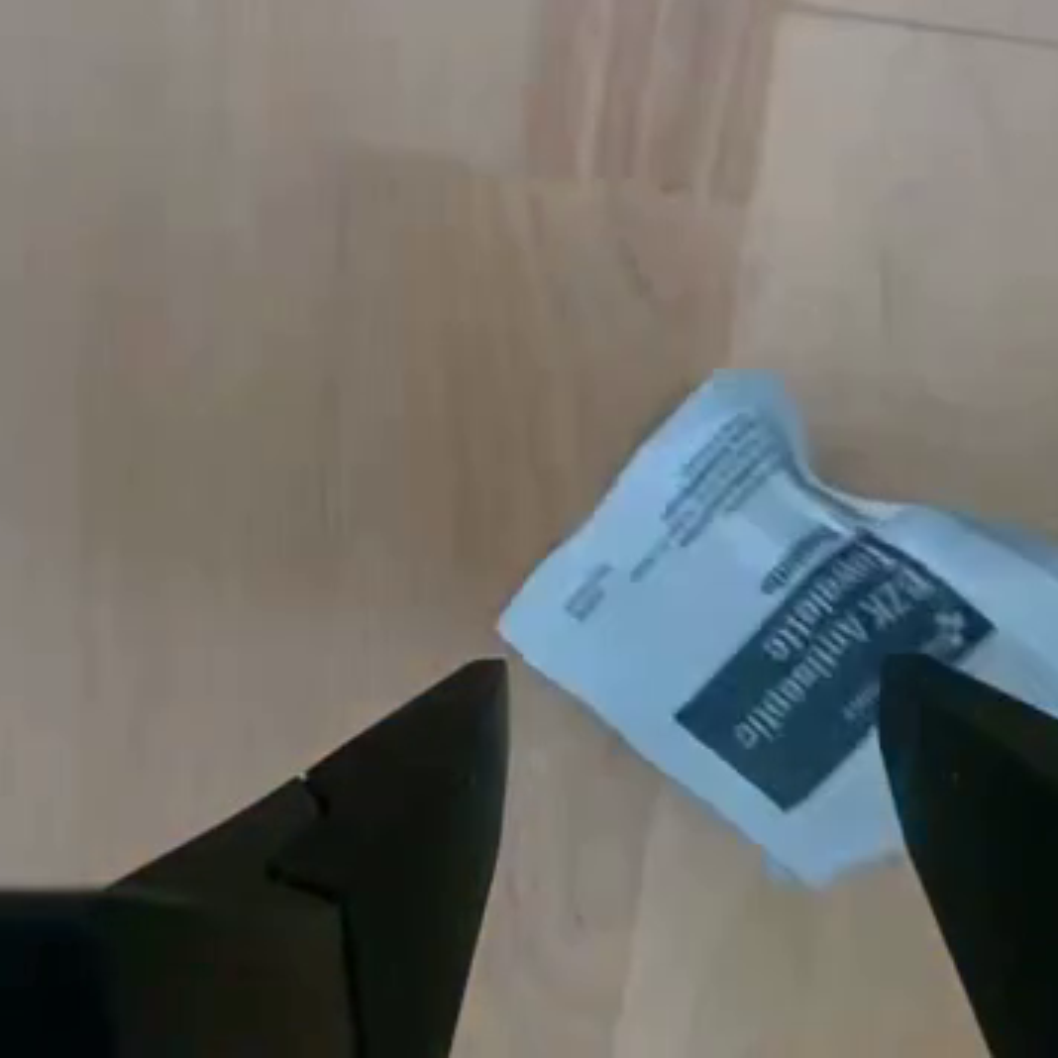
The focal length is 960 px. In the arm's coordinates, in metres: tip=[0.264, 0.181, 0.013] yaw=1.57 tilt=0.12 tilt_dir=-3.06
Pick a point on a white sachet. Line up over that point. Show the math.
White sachet: at (717, 613)
Spot straight below the gripper: (687, 675)
Offset right in the image ≈ 0.004 m
Offset up in the image ≈ 0.008 m
Image right, in the arm's axes = (cos(yaw), sin(yaw)) = (cos(1.57), sin(1.57)) = (0.001, 1.000)
Image up, in the arm's axes = (-sin(yaw), cos(yaw)) = (-1.000, 0.001)
Move = offset right · image right + offset up · image up = 0.004 · (0.001, 1.000) + 0.008 · (-1.000, 0.001) = (-0.008, 0.004) m
New position = tip + move = (0.264, 0.181) + (-0.008, 0.004) = (0.256, 0.185) m
Distance to move = √((-0.008)² + 0.004²) = 0.009 m
Lined up to begin with (within 0.02 m)? 0.009 < 0.02, so yes
